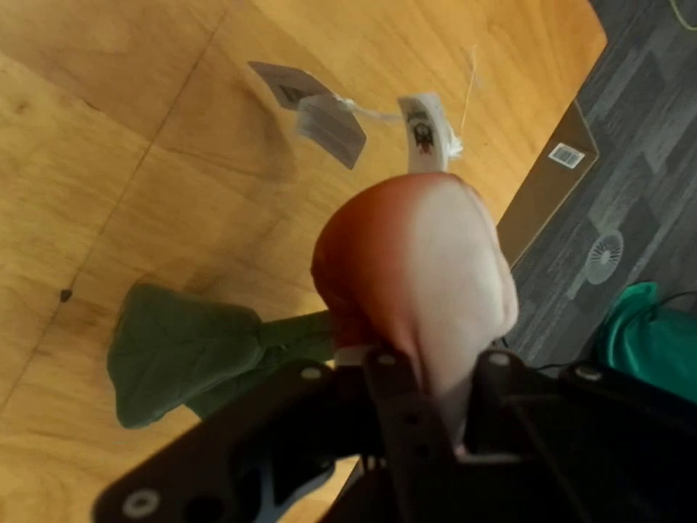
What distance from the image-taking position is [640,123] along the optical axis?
175.3cm

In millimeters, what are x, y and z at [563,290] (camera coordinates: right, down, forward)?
(725, 100, 1852)

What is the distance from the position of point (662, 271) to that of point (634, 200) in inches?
17.79

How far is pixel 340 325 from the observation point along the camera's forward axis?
0.500 ft

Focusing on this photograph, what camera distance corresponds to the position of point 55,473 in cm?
25.6

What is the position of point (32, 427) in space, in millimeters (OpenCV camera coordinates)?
(-149, 78, 242)

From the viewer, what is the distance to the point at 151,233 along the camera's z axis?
0.799 feet

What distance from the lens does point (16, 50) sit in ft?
0.632

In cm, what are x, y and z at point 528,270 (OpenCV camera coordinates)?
(56.3, 2.9, 170.8)

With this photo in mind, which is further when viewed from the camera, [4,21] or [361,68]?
[361,68]

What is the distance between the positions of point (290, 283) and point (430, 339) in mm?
172

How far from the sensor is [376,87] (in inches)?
11.17

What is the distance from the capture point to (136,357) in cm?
22.1

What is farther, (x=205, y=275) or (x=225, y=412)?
(x=205, y=275)

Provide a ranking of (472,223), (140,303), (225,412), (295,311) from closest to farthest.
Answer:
1. (225,412)
2. (472,223)
3. (140,303)
4. (295,311)

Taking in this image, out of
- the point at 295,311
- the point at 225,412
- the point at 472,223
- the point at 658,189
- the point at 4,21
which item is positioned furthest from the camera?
the point at 658,189

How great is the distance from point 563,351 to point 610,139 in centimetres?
76.3

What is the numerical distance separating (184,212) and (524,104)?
0.226 metres

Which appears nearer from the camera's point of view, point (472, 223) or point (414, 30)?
point (472, 223)

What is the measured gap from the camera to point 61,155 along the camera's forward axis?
21.2 centimetres

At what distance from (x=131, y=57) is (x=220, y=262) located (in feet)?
0.337

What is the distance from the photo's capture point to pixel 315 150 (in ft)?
0.908

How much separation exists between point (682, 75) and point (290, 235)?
76.66 inches
